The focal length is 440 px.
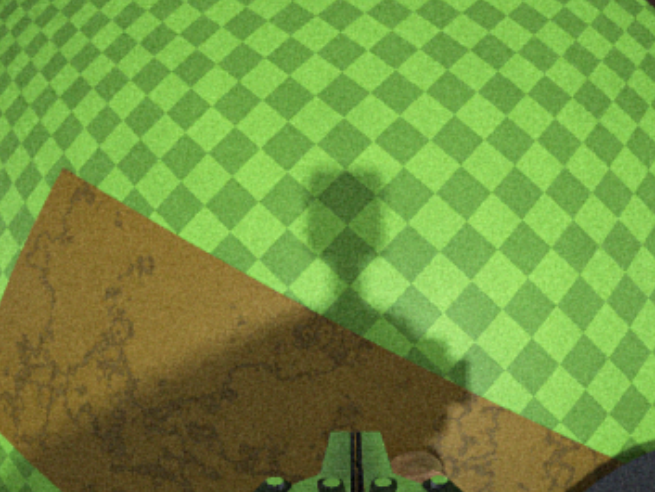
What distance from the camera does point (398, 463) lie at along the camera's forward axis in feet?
0.697

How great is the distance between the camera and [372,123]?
0.875ft

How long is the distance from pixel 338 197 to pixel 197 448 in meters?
0.173

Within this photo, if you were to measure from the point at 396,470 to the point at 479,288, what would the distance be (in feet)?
0.368

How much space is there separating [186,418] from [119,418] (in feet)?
0.160

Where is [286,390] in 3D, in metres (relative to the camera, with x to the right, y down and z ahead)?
(-0.024, 0.082, 0.238)

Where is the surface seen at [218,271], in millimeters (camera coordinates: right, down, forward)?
(-65, 15, 255)

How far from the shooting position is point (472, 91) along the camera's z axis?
0.265m

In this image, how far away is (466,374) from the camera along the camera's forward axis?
0.760 feet

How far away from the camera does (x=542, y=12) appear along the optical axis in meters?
0.275

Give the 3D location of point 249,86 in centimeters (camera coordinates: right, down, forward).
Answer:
(-5.3, -10.8, 28.1)

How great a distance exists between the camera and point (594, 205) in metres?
0.243

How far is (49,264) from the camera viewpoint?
0.269 m

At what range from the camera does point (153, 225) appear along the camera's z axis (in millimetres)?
266

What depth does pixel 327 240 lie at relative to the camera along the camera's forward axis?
0.835 feet
